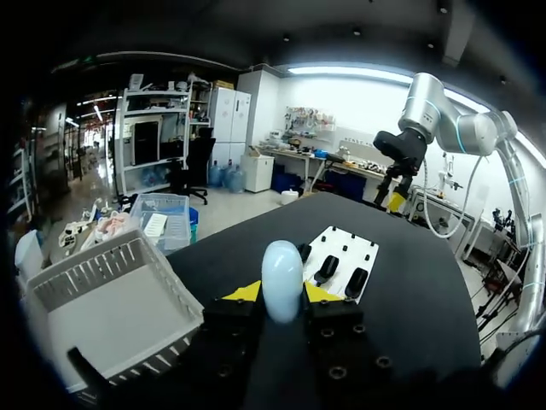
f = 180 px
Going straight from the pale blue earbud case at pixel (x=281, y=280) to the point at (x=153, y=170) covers 323 cm.
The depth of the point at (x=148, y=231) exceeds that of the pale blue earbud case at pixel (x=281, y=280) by 44 cm.
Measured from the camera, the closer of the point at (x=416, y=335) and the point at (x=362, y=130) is the point at (x=416, y=335).
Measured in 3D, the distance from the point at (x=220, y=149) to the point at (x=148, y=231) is 293 cm.
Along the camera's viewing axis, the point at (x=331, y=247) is 43 cm out.
